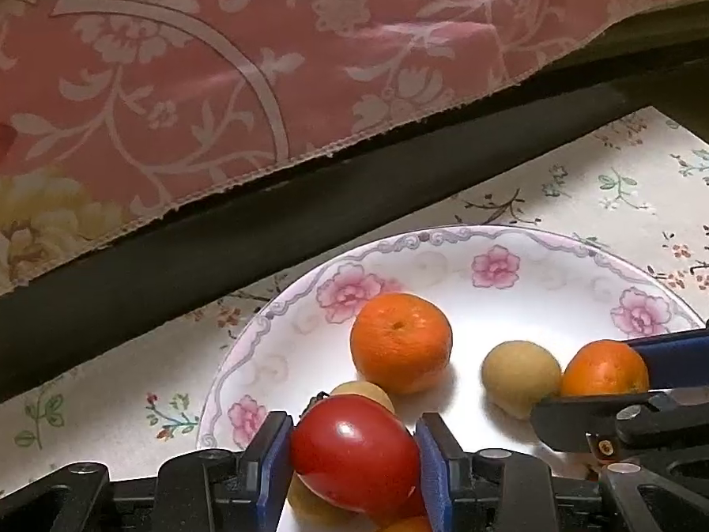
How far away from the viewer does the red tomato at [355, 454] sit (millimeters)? 137 mm
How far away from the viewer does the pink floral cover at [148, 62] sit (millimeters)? 196 mm
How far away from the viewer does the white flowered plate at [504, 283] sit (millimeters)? 233 mm
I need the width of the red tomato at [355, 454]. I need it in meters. 0.033 m
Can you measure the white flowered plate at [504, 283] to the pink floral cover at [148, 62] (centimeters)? 16.2 cm
